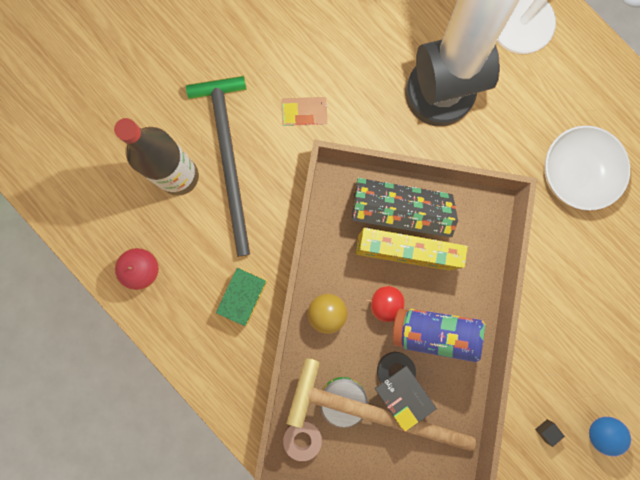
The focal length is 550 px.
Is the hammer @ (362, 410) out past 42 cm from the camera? yes
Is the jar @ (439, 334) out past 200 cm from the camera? no
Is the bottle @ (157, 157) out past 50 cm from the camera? yes
